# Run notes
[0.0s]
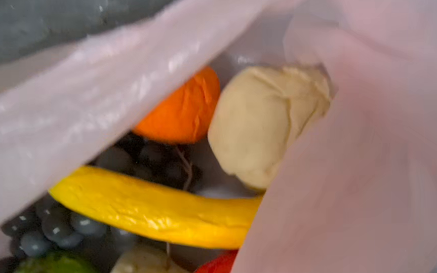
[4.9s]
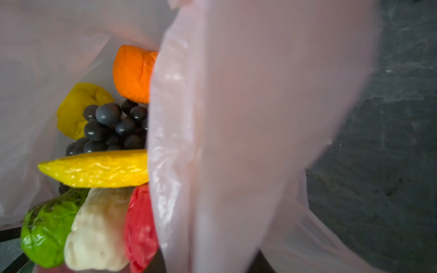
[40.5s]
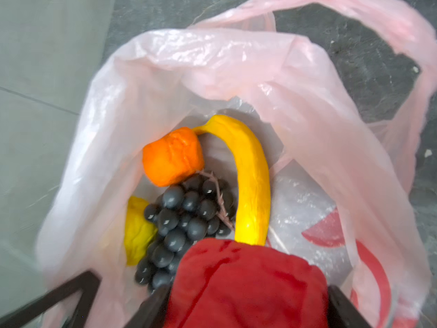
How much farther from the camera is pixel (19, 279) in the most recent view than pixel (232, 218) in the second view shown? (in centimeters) 35.4 cm.
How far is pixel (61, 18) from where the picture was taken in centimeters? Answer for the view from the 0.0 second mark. About 34.2 cm.
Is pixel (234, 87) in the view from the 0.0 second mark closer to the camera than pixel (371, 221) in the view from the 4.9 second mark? Nope.
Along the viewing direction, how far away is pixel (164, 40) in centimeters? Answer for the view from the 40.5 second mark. About 11.4 cm.
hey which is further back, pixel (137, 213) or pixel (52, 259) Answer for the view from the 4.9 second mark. Pixel (52, 259).
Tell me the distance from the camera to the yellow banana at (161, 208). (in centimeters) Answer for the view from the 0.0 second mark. About 19.1 cm.
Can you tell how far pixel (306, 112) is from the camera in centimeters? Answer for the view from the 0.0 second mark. About 18.9 cm.
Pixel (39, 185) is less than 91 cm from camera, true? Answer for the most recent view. Yep.
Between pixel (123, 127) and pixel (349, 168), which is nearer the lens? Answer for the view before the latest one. Pixel (349, 168).
